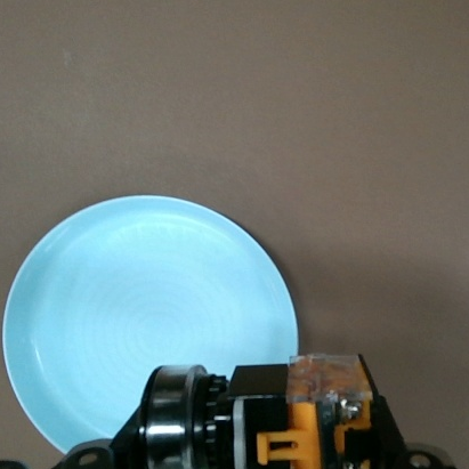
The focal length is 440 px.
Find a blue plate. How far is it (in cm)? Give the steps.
Position in the image: (144, 283)
Edges: (6, 361), (264, 252)
Size in pixels = sqrt((264 - 6)^2 + (361 - 252)^2) = 280 px
Actual size ≈ 17.8 cm
Depth = focal length * actual size / size in pixels = 440 * 17.8 / 280 = 28.0 cm
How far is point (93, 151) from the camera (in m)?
0.285
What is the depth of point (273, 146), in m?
0.289
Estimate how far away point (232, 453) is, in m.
0.125
